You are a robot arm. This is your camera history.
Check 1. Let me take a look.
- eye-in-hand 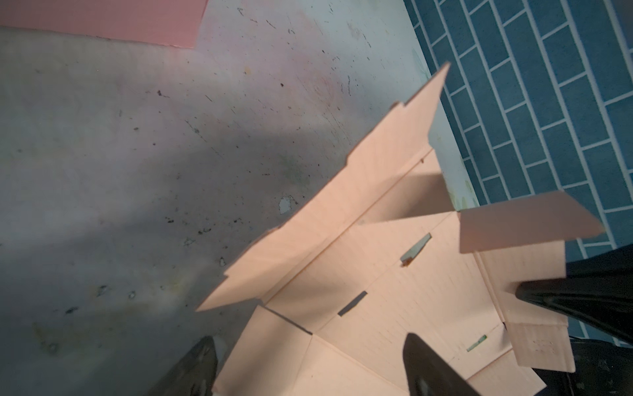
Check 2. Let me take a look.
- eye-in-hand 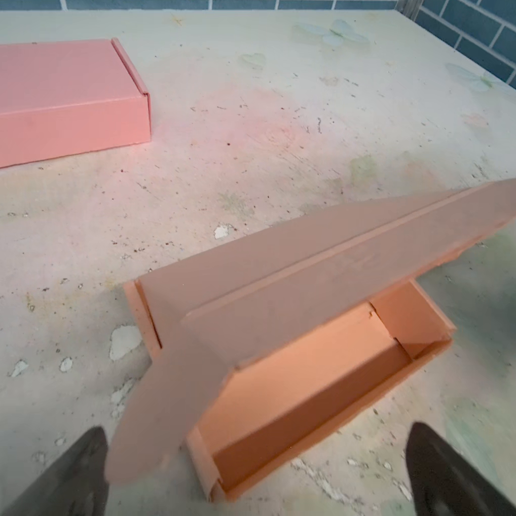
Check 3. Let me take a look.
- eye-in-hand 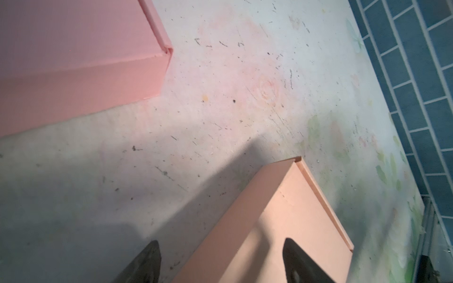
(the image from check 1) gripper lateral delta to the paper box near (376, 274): Right: 4 centimeters
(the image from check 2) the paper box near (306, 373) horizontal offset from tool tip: Right: 3 centimeters
